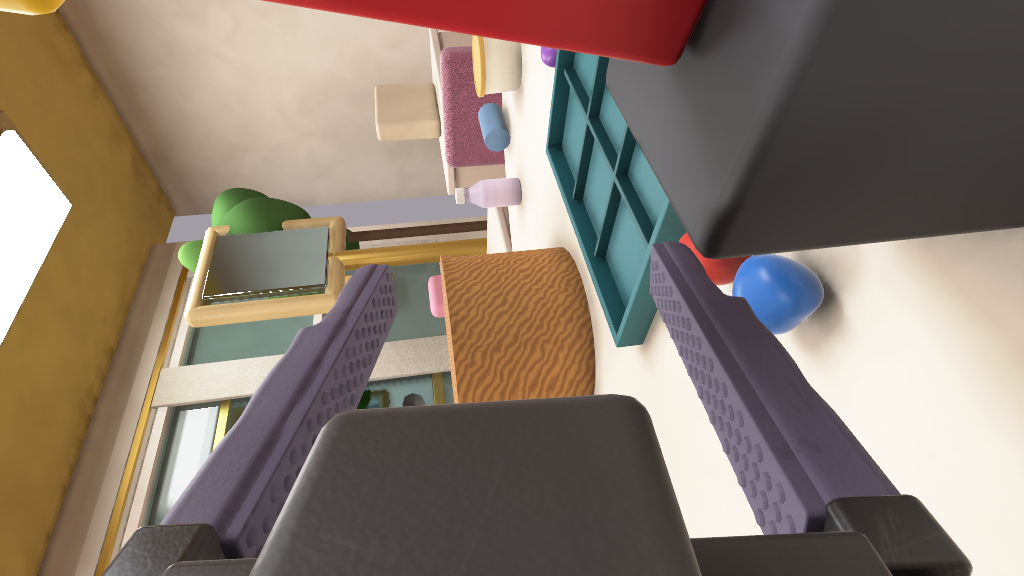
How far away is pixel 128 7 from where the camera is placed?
3.743 meters

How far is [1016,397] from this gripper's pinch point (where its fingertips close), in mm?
182

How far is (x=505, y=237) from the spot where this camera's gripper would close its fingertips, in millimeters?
2337

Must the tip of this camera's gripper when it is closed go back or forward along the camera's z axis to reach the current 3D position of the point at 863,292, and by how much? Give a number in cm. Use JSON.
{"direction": "forward", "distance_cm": 8.1}

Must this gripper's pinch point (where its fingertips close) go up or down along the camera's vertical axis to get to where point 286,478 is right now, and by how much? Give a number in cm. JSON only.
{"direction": "down", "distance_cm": 3.7}

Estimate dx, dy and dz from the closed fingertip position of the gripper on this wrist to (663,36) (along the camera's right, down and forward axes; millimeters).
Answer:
(39, -66, -22)

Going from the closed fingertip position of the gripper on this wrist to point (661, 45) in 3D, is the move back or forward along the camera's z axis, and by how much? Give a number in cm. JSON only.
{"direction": "back", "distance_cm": 2.1}

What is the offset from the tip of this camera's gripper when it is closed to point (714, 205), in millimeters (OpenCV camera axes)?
(55, -20, -18)

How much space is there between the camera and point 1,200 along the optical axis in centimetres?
287.4

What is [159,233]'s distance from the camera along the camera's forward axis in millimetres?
4756

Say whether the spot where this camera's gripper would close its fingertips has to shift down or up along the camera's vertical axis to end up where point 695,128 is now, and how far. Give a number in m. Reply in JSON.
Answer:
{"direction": "up", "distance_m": 0.044}

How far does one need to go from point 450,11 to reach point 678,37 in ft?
0.208

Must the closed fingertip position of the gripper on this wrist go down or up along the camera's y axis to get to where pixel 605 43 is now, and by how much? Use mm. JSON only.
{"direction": "up", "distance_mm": 63}

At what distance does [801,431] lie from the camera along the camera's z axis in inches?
3.38

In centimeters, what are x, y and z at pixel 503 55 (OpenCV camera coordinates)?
(-1.5, -40.1, 91.8)

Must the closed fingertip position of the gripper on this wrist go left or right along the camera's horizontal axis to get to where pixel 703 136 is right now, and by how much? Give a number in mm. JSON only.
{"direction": "right", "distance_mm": 52}

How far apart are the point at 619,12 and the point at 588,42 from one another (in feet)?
0.034

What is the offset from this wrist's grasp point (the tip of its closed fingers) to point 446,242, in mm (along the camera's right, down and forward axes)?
(-390, -265, 2972)

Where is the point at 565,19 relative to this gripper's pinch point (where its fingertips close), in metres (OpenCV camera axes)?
(0.011, -0.066, -0.031)
